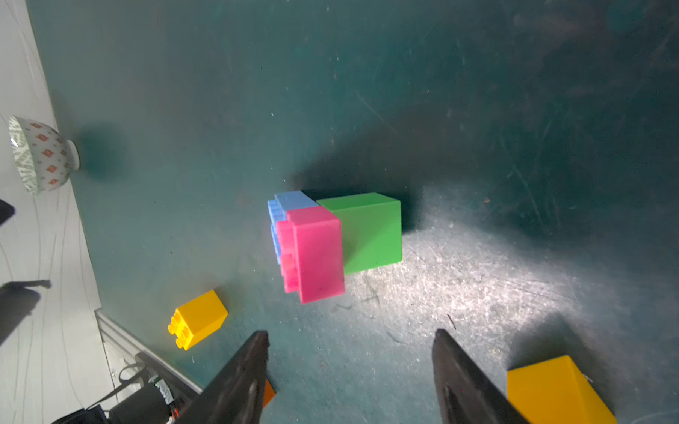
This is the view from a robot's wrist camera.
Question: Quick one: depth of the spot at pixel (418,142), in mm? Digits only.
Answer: 143

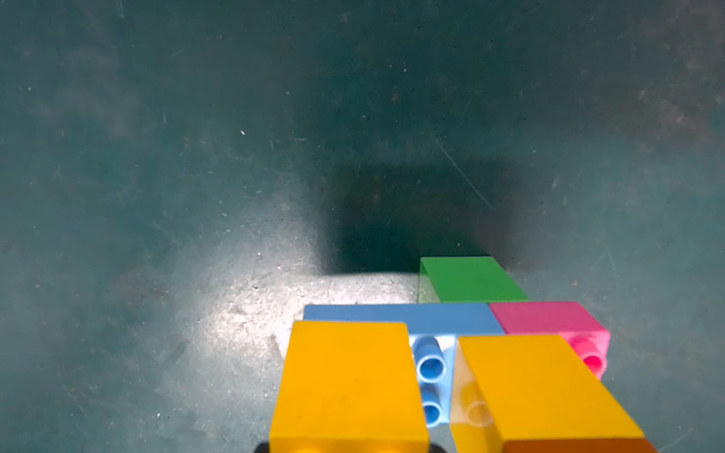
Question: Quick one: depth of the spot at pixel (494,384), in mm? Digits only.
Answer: 101

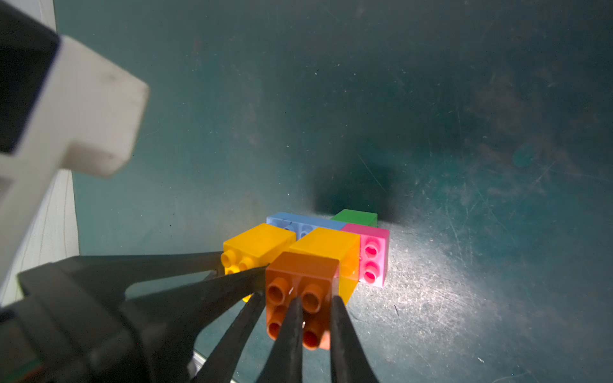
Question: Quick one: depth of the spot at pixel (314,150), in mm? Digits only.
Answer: 214

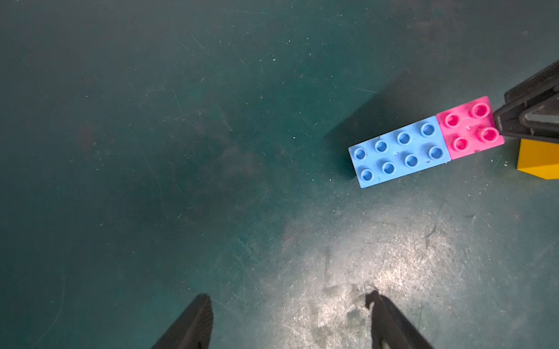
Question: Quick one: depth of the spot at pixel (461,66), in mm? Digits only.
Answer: 231

